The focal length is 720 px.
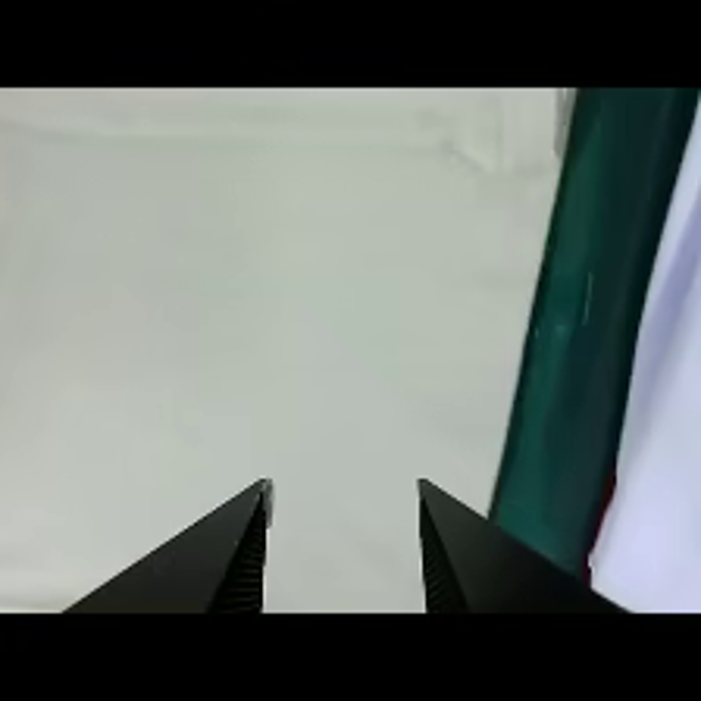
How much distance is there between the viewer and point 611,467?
11.89 inches

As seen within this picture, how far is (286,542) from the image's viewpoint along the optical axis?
0.347 m

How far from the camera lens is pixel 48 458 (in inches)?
14.16

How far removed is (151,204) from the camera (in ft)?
1.020

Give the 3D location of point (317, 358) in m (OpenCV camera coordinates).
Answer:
(0.006, -0.014, 0.315)

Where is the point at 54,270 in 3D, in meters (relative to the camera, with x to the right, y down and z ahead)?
(-0.114, -0.054, 0.329)

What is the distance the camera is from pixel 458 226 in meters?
0.287

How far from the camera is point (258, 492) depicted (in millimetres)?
160

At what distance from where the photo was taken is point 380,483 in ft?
1.076

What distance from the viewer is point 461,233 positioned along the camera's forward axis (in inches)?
11.31

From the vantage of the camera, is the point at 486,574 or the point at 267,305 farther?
the point at 267,305

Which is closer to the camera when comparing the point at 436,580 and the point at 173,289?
the point at 436,580

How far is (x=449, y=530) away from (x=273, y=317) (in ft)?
0.631

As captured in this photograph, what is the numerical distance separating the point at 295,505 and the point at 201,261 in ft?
0.398

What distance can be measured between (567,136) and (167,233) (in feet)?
0.546

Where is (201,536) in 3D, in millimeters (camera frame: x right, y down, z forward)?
(-19, 28, 134)

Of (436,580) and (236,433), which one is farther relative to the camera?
(236,433)

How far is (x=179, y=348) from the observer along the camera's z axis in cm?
32.8

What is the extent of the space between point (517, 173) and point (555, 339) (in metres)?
0.068

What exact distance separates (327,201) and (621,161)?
0.112m
